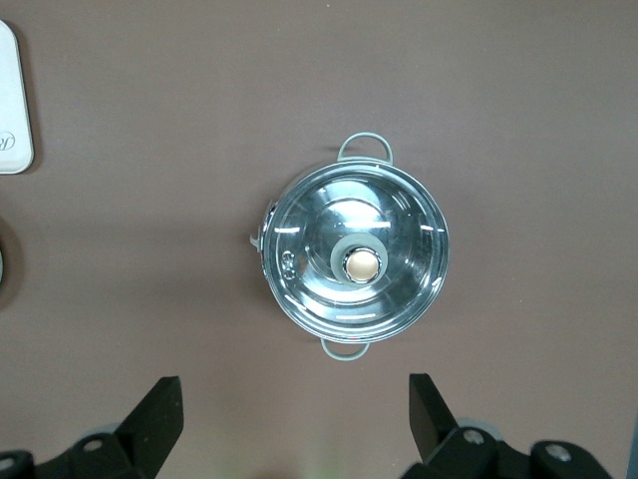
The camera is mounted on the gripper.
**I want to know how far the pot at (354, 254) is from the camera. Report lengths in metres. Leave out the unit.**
0.451

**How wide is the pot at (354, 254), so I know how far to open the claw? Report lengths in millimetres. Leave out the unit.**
240

